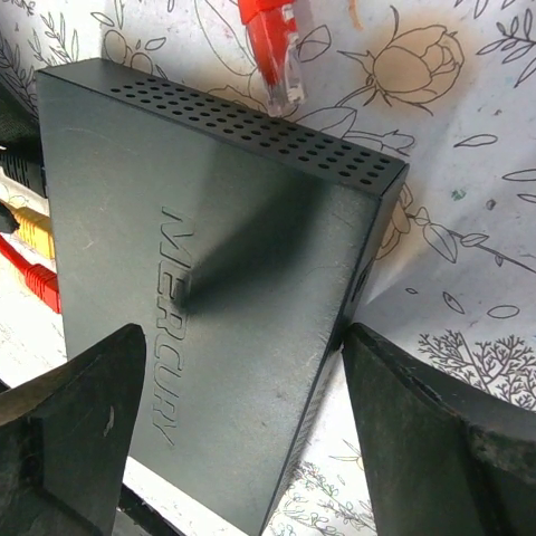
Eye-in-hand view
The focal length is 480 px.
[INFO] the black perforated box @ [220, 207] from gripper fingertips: 1.8 inches
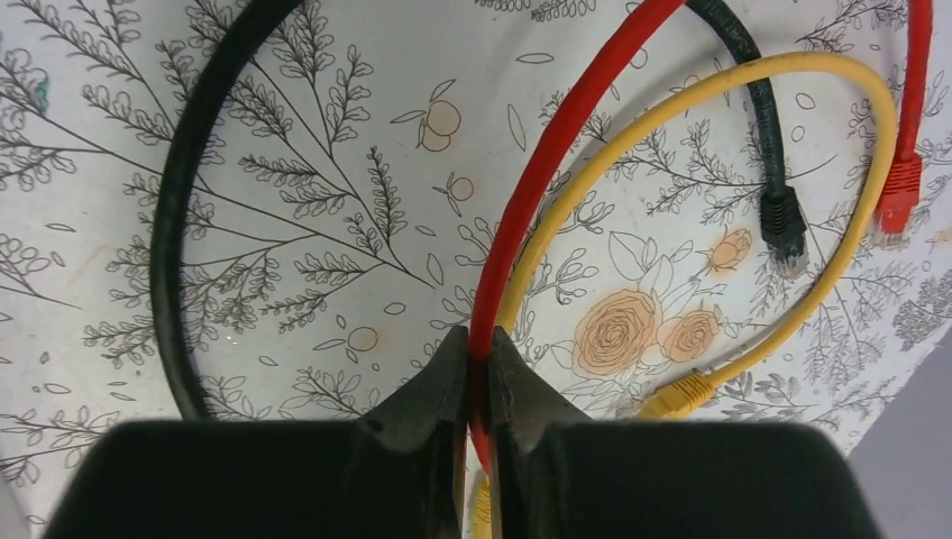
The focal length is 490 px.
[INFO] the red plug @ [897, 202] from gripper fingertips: 7.6 inches
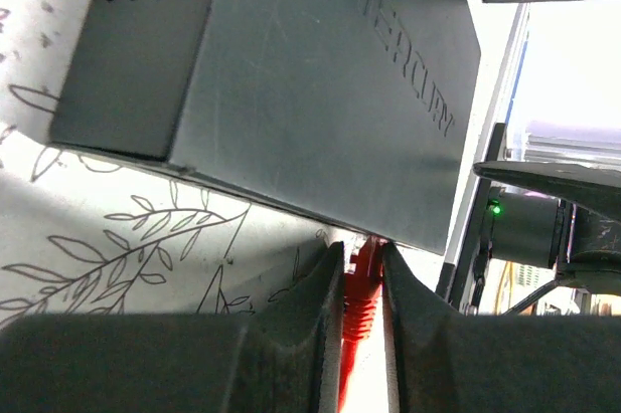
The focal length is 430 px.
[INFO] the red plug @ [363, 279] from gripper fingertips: 0.6 inches
